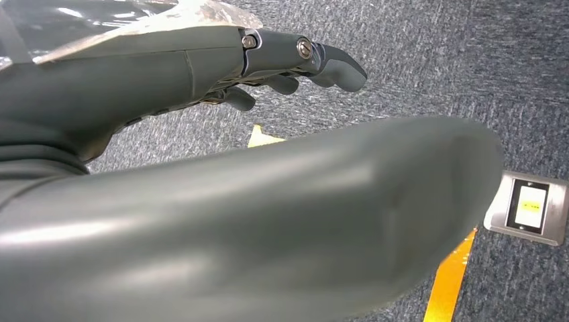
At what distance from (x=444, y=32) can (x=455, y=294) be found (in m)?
0.52

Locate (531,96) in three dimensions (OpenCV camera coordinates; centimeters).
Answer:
(46.4, -12.6, 53.8)

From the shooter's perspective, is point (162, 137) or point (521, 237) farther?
point (162, 137)

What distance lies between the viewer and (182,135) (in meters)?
0.76

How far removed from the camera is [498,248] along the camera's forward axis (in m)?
0.51

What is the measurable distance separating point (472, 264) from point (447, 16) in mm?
505

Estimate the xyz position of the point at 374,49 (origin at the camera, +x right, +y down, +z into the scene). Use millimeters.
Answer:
(200, -255, 644)

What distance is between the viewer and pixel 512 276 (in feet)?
1.62

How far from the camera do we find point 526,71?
1.795ft

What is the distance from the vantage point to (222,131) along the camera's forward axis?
2.391ft

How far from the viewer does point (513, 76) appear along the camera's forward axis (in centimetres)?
55.3

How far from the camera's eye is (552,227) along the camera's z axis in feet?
1.58

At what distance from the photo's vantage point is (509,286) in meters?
0.49

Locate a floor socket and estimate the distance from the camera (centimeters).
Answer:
(530, 206), 49.2 centimeters

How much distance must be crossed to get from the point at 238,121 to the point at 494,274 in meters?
0.61

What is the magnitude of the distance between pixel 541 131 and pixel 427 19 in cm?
31.6
